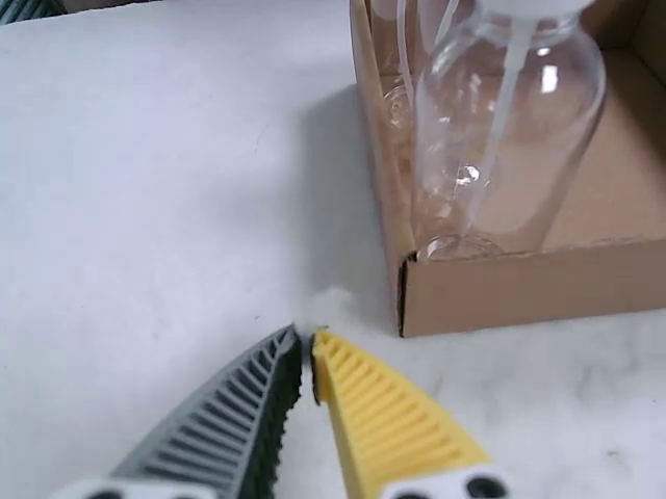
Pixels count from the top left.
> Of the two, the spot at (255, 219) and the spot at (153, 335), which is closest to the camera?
spot at (153, 335)
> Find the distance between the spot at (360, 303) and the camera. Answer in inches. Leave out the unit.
7.7
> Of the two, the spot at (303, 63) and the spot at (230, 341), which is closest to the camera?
spot at (230, 341)
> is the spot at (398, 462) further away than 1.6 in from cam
yes
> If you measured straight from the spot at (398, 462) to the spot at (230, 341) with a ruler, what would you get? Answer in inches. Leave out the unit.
4.7
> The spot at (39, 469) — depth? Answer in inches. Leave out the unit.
6.4
